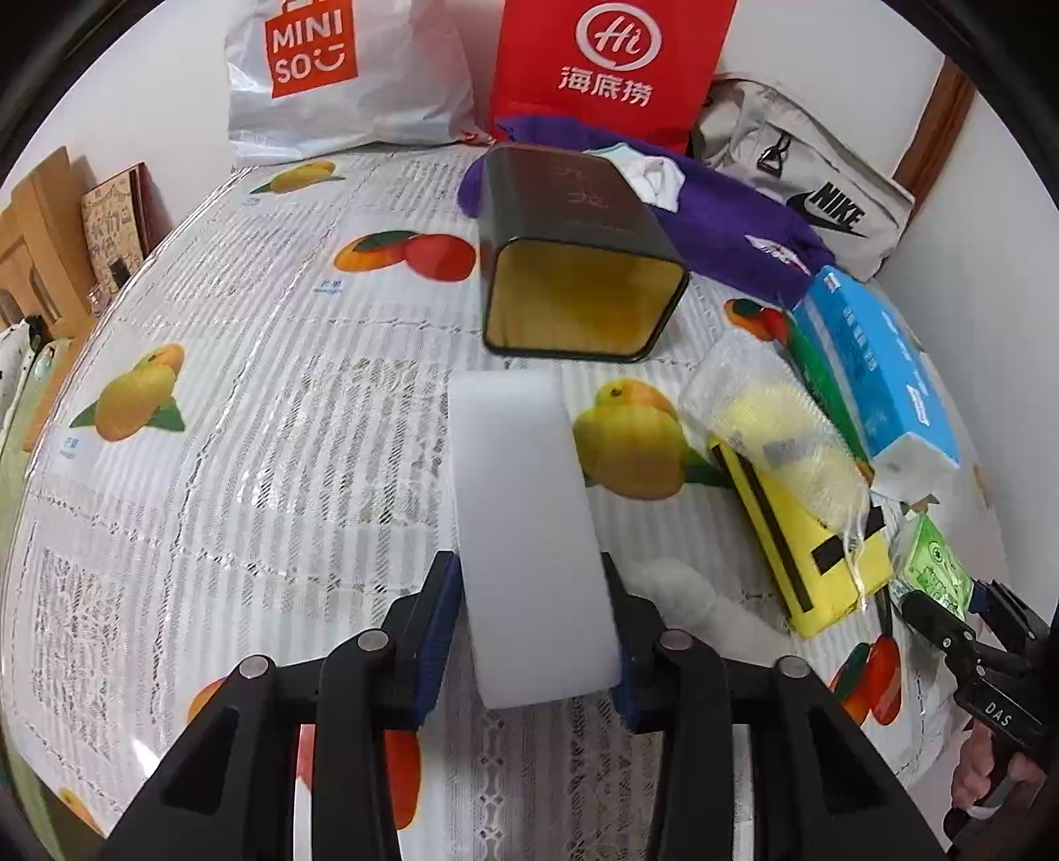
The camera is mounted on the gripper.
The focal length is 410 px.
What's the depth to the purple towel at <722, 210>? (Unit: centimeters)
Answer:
33.2 cm
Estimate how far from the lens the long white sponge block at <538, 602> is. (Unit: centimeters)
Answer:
8.8 cm
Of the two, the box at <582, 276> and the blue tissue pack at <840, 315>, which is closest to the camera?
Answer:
the box
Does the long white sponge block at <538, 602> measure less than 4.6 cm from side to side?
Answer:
yes
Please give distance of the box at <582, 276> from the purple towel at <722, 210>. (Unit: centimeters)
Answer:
32.9 cm
